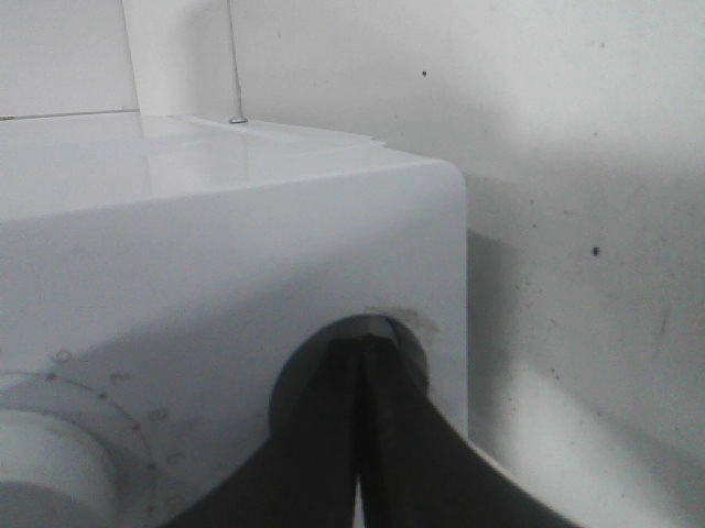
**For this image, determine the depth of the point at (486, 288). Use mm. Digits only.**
138

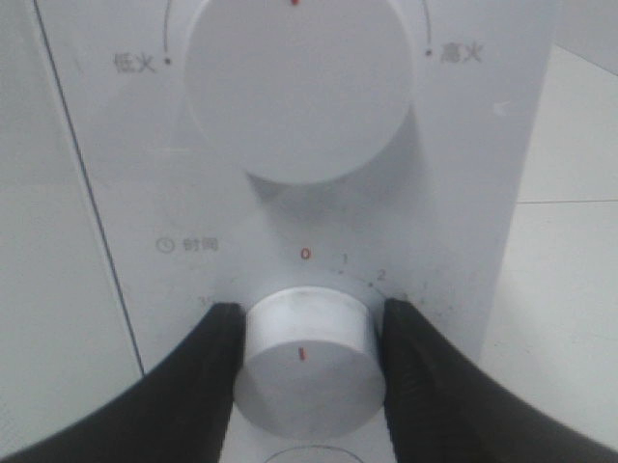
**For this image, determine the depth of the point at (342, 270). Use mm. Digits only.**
116

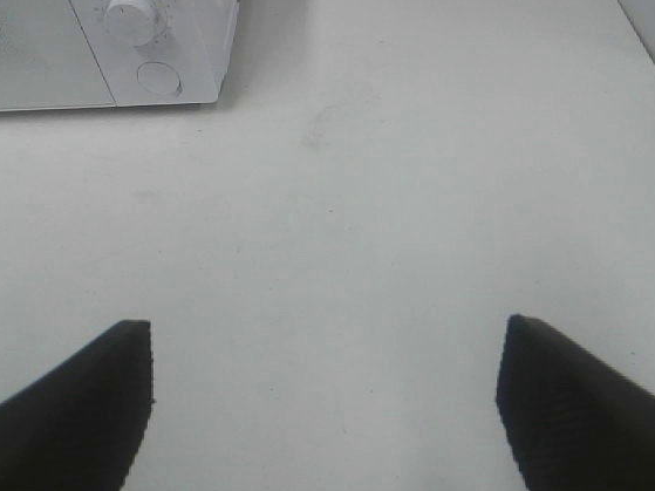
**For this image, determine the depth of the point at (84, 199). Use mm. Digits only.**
480

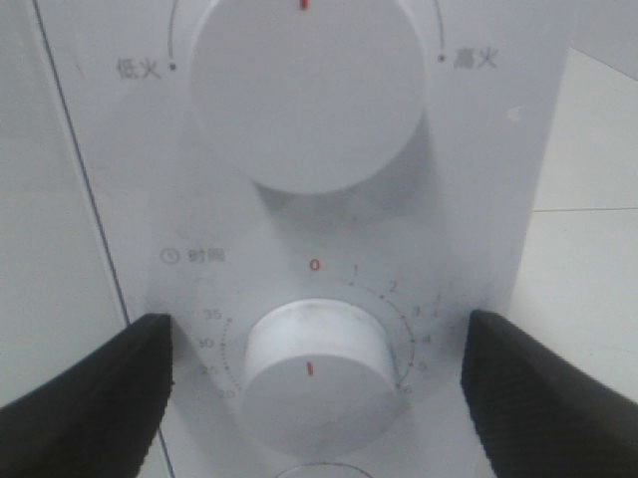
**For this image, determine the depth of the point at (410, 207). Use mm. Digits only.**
106

